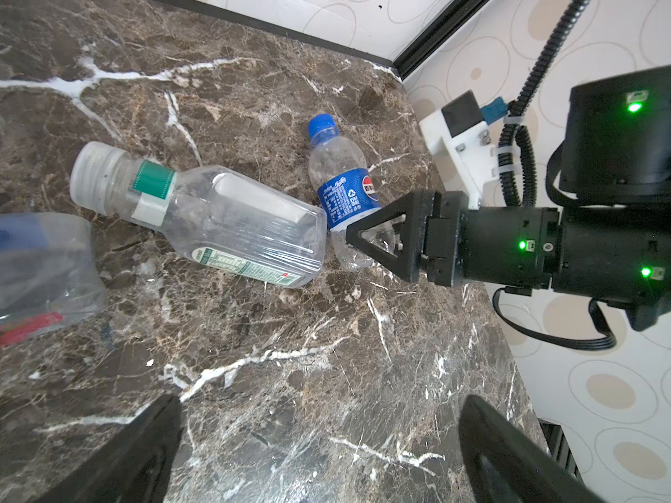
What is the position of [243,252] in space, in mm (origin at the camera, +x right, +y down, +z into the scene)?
(-62, 0, 187)

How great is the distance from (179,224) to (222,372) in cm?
10.6

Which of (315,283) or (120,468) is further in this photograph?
(315,283)

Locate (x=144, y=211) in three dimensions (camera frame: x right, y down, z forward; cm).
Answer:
(-12.1, -2.4, 17.1)

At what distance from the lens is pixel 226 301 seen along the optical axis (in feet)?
0.73

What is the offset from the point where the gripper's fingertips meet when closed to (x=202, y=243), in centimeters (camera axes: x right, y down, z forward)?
(-8.0, -5.6, 8.4)

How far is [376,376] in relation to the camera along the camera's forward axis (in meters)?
0.30

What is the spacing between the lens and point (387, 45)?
522 mm

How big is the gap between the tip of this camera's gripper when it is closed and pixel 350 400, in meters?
0.20

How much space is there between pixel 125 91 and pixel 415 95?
53.7cm

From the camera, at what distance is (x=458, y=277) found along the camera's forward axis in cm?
21.6

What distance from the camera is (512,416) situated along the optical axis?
457mm

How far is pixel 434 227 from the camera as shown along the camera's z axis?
0.21 meters

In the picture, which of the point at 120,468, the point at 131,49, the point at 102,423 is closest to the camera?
the point at 120,468

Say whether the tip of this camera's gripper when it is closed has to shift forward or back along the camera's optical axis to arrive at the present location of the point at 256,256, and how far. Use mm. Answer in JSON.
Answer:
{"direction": "forward", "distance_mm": 98}

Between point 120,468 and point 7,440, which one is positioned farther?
point 7,440

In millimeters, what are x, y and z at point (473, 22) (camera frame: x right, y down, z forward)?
(237, -370, 501)

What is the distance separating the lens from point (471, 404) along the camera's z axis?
91 mm

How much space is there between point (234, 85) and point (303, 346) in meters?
0.25

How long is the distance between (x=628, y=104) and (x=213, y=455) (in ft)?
1.02

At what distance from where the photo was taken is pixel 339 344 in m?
0.28

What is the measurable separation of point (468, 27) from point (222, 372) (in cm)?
62.8

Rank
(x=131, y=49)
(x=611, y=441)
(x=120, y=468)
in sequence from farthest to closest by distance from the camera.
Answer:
(x=611, y=441) > (x=131, y=49) > (x=120, y=468)

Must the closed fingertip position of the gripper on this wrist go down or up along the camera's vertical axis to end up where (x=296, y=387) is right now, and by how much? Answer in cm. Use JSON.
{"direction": "down", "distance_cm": 5.8}

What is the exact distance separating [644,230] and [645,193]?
0.03 meters

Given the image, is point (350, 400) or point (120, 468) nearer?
point (120, 468)

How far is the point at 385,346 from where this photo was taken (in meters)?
0.32
